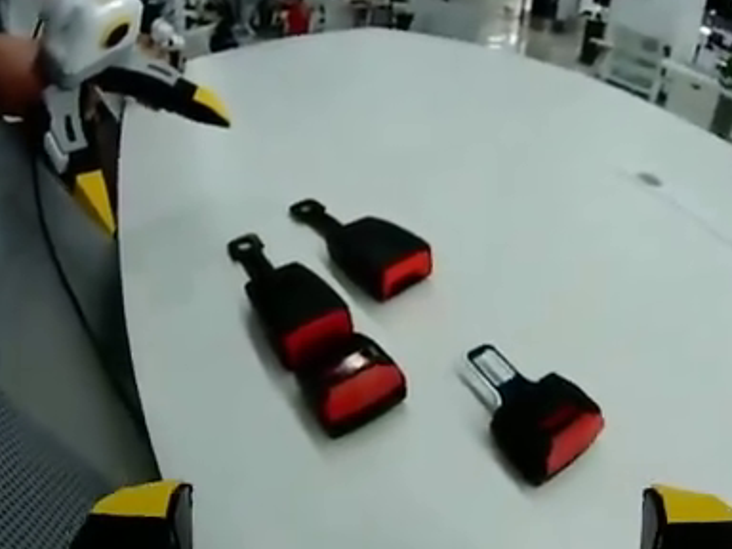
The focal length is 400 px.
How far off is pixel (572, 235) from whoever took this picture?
35.2 cm.
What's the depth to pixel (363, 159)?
48.1 cm.
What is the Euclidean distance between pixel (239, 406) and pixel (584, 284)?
27.6 cm.
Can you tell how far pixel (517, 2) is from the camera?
400.0 cm.
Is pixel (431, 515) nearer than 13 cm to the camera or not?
No.
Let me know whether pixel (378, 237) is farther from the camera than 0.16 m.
Yes.
